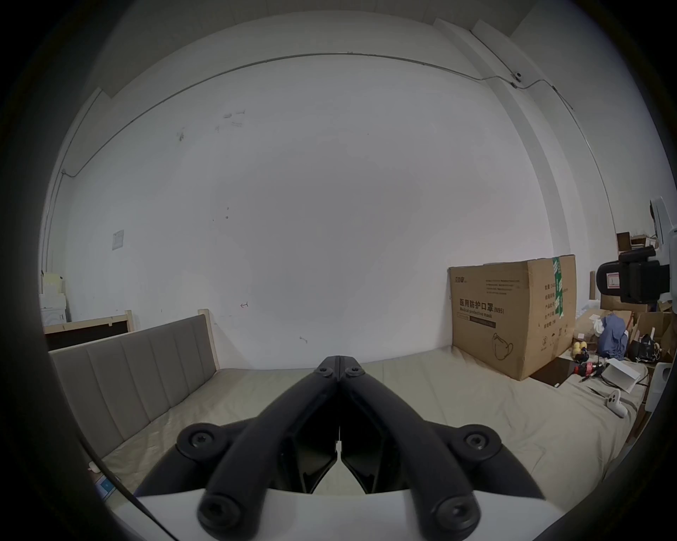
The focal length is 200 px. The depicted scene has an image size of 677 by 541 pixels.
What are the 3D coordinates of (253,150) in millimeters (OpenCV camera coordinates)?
(-573, -815, 1108)

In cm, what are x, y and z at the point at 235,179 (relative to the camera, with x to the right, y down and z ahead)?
(-66.6, -59.2, 109.6)

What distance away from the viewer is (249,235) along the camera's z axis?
1.089 metres

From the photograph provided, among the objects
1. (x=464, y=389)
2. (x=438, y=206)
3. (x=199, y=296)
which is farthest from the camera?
(x=438, y=206)

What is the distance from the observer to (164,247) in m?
1.050

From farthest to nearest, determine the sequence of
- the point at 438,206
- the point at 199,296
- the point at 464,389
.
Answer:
the point at 438,206 > the point at 199,296 > the point at 464,389

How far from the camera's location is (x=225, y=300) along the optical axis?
3.497 ft

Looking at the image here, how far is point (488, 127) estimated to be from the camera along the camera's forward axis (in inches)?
47.57

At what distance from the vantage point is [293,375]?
954mm

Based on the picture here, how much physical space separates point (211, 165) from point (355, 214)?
1.076 m

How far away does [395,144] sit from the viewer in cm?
115.3

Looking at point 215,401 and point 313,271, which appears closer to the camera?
point 215,401

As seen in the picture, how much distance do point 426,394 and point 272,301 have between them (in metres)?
0.896

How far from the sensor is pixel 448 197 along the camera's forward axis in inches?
45.39

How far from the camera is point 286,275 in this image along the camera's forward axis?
3.575ft

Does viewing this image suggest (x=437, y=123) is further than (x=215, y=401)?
Yes

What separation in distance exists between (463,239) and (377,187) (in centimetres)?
66.0

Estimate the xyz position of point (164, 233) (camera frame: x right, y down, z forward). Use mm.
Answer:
(-1247, -269, 1054)

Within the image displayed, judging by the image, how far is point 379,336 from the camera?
1.098 m

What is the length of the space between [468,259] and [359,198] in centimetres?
81.1

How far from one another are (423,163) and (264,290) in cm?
130.3

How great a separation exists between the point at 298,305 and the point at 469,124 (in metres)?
2.029
